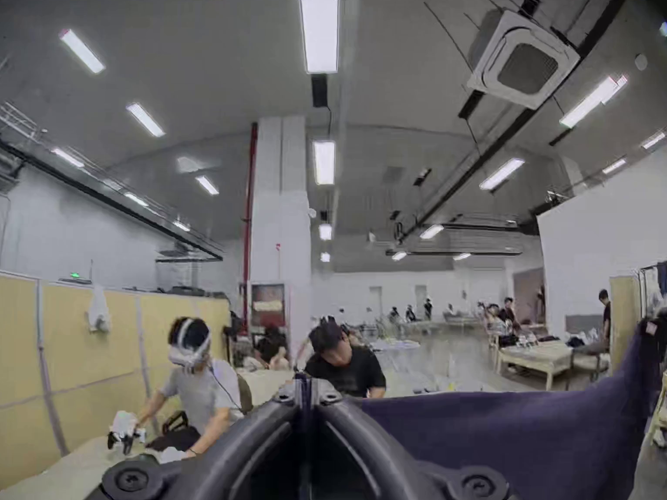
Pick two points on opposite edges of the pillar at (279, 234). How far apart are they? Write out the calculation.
Physical size ≈ 106.0 cm
Opposite edges: (251, 234), (311, 236)
Size in the image = √((311 − 251)² + (236 − 234)²) = 60 px
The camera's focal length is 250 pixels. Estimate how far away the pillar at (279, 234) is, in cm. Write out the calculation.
Distance from the camera = focal length × physical size / size in the image = 250 × 106.0 / 60 = 441.7 cm
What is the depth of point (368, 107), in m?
4.20
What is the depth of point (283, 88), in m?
3.80
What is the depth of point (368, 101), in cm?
402.6
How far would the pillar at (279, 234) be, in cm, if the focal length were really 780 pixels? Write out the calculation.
Distance from the camera = focal length × physical size / size in the image = 780 × 106.0 / 60 = 1378.0 cm
